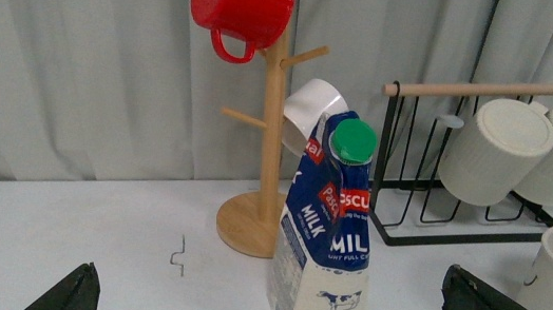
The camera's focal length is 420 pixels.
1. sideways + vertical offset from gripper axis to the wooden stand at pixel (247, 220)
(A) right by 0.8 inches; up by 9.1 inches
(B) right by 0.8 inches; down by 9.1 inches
(B)
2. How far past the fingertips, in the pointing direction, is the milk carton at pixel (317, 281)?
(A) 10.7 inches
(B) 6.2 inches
(B)
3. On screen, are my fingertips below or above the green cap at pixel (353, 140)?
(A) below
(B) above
(A)
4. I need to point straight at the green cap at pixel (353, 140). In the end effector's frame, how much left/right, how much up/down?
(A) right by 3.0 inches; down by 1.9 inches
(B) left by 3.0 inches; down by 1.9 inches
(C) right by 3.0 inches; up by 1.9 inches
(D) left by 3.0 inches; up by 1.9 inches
(A)
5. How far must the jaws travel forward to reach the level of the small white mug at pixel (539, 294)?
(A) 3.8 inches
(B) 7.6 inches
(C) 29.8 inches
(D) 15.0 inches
(B)
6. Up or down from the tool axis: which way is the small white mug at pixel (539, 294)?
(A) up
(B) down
(B)
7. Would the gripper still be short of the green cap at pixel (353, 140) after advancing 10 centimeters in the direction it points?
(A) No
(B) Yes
(B)
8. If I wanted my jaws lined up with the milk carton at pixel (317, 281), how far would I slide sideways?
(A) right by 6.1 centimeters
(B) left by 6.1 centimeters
(A)
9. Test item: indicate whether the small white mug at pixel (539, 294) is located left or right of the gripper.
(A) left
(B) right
(B)
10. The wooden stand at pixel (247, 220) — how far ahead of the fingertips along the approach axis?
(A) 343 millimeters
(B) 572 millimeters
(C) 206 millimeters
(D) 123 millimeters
(A)
